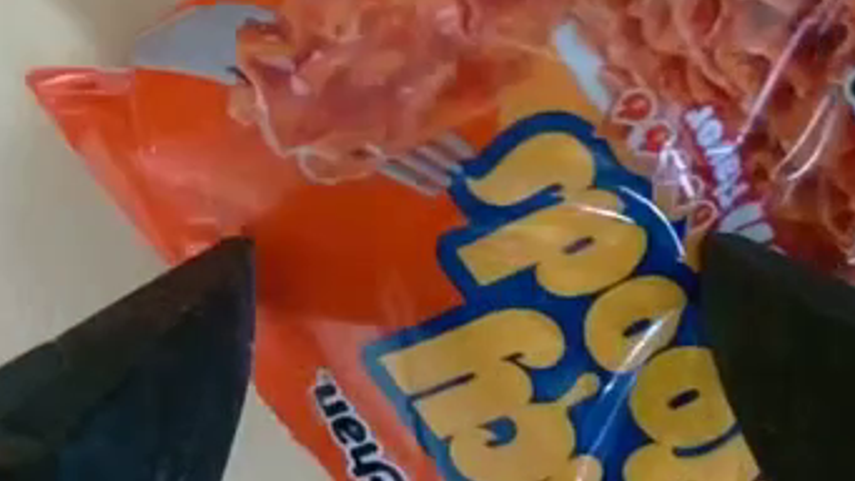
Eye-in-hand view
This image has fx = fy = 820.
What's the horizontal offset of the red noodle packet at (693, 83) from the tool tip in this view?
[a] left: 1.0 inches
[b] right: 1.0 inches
[b]
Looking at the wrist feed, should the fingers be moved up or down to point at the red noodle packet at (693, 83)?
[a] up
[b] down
[a]
